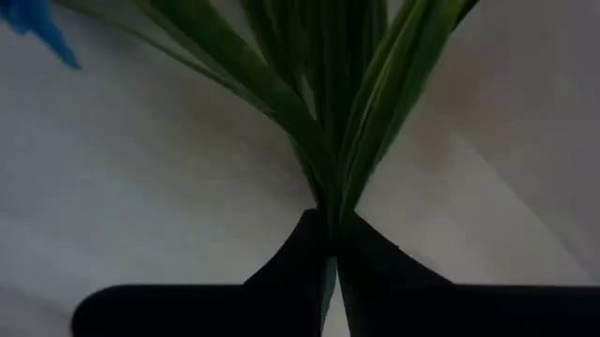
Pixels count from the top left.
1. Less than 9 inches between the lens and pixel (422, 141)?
Yes.
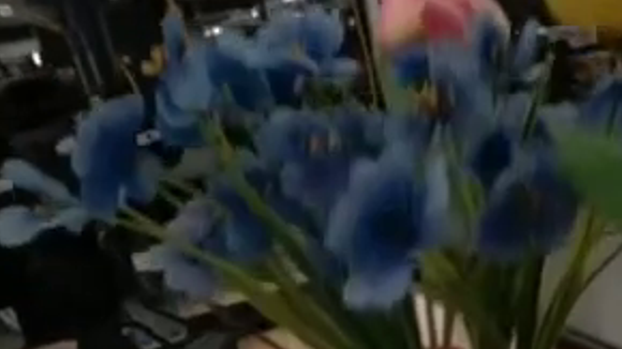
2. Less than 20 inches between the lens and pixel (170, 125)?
Yes.
